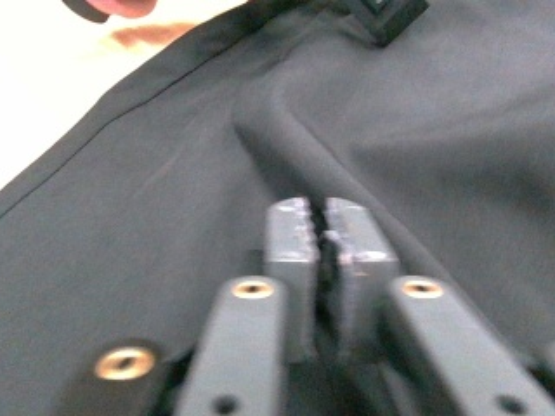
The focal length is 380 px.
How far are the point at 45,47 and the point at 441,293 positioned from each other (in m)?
0.248

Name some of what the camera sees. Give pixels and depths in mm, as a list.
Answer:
- cloth (481, 130): 129 mm

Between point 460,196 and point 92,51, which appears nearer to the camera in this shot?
point 460,196

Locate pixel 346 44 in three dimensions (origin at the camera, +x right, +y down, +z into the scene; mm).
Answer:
(34, -82, 187)

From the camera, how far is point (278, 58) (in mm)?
189

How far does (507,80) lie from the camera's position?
16.0 cm

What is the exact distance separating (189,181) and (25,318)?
7.5 centimetres

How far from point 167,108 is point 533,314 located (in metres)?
0.161

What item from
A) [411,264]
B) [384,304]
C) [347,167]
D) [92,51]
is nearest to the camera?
[384,304]

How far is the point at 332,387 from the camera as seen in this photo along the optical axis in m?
0.086

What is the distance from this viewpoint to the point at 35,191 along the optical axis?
0.162m

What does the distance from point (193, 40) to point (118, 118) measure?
0.188ft

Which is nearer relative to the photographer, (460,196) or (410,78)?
(460,196)

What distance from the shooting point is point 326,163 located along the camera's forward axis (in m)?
0.132

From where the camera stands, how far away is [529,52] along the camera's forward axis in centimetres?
16.9

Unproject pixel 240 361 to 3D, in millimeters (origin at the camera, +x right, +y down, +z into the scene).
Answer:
(-5, 22, 54)

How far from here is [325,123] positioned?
158 mm

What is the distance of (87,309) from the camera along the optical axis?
11.4cm
